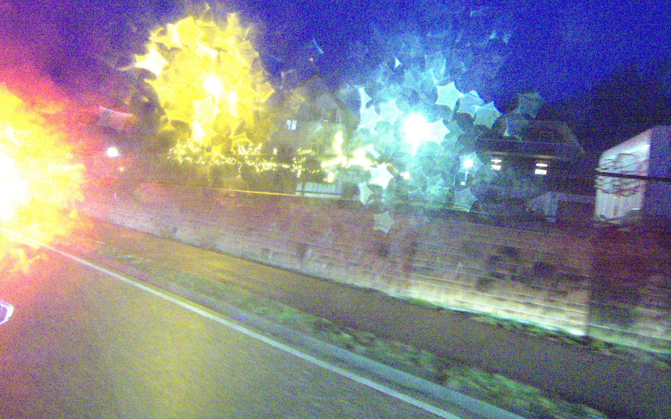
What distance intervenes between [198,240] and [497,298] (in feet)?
26.4

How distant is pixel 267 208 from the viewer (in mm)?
8889

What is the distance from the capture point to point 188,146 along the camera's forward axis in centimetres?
2397

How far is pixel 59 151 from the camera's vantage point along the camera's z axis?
75.8 metres

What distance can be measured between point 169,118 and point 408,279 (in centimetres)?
3332

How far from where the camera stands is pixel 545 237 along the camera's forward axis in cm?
628

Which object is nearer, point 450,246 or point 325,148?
point 450,246

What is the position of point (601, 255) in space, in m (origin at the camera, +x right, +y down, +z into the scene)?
(4.69, 0.63, 6.11)

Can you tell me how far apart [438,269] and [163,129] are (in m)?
41.6

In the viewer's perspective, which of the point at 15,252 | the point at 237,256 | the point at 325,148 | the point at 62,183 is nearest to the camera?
the point at 15,252

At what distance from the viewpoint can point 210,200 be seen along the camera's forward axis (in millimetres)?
10078

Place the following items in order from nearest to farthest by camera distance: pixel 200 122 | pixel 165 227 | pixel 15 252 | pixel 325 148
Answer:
1. pixel 15 252
2. pixel 165 227
3. pixel 325 148
4. pixel 200 122

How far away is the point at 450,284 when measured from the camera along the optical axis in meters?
6.53

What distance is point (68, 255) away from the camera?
702 cm

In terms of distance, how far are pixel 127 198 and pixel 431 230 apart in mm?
11166

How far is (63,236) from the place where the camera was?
840 centimetres

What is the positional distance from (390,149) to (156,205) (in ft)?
27.7

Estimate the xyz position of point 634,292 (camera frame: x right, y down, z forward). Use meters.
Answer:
(5.12, 1.22, 5.93)

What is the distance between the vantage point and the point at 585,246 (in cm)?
618

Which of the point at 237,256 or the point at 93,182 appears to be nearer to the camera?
the point at 237,256

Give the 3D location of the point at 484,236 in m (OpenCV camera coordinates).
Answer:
(2.77, 0.32, 6.50)

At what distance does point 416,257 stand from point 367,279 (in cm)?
113
